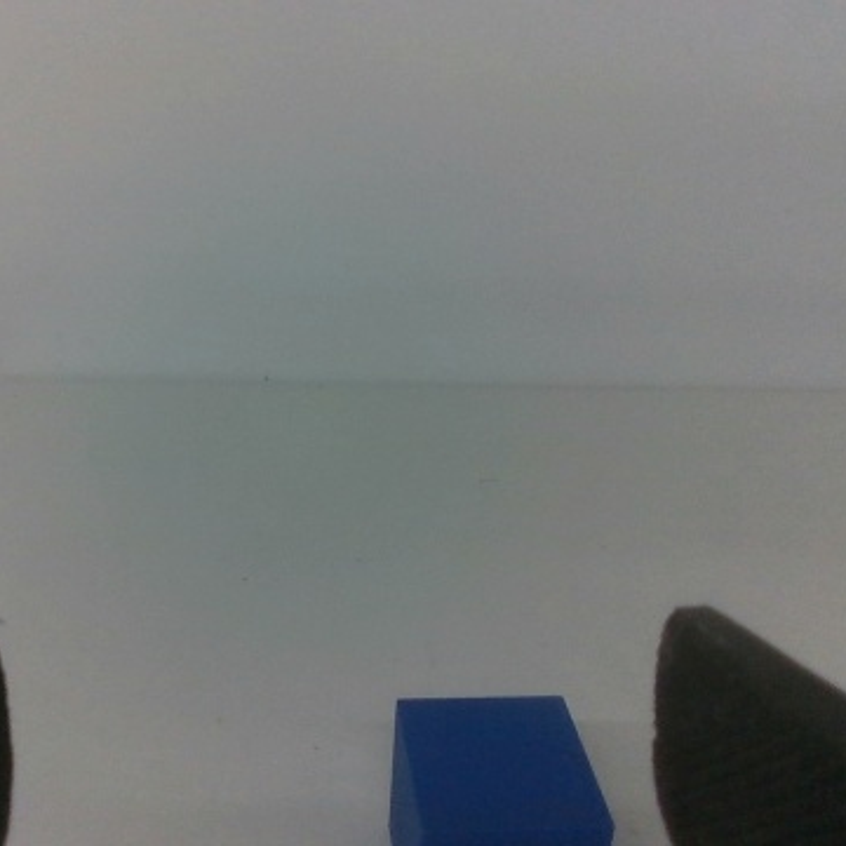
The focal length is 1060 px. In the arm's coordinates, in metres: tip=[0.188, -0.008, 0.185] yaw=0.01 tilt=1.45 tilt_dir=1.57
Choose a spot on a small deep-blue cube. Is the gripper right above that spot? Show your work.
Small deep-blue cube: at (499, 769)
Spot straight below the gripper: below the picture
Offset right in the picture ≈ 0.057 m
Offset up in the picture ≈ 0.121 m
Picture right, in the arm's axes = (cos(yaw), sin(yaw)) = (cos(0.01), sin(0.01)) = (1.000, 0.010)
Picture up, in the arm's axes = (-sin(yaw), cos(yaw)) = (-0.010, 1.000)
Move = offset right × picture right + offset up × picture up = 0.057 × (1.000, 0.010) + 0.121 × (-0.010, 1.000) = (0.056, 0.122) m
Target = tip + move = (0.188, -0.008) + (0.056, 0.122) = (0.244, 0.114) m
Length of the move = √(0.056² + 0.122²) = 0.134 m
Lined up (within 0.02 m)? 0.134 ≥ 0.02, so no
